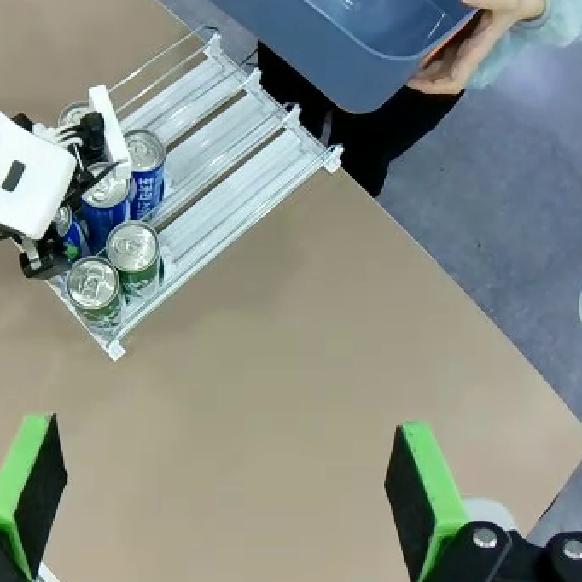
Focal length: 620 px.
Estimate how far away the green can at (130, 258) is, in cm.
59.4
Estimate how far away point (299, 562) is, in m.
0.639
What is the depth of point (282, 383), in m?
0.697
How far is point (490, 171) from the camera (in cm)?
182.3
